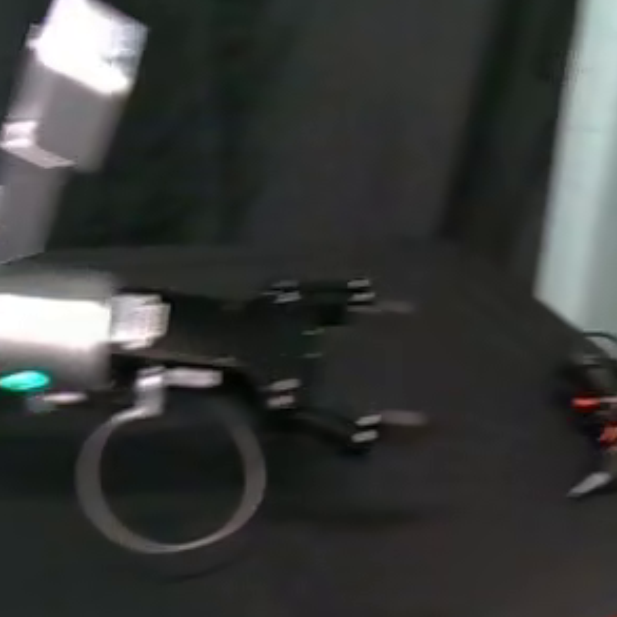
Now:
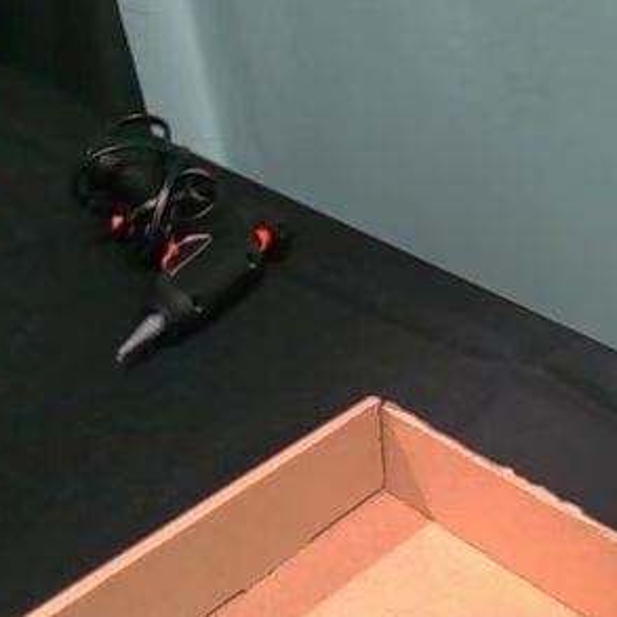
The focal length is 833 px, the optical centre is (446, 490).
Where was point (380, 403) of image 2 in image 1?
out of view
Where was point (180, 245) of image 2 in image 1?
out of view
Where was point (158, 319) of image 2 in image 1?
[603, 477]
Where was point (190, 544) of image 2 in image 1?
out of view
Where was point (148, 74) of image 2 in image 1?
[544, 261]
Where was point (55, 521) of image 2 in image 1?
[533, 586]
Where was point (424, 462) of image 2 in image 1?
out of view
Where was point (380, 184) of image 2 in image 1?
out of view
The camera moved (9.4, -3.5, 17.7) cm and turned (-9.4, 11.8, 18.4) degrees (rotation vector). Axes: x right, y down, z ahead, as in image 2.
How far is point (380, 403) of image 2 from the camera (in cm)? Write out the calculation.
In image 1: out of view, so can't triangulate
Depth ≈ 28.0 cm
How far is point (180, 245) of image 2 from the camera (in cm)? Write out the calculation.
In image 1: out of view, so can't triangulate
Depth ≈ 38.8 cm
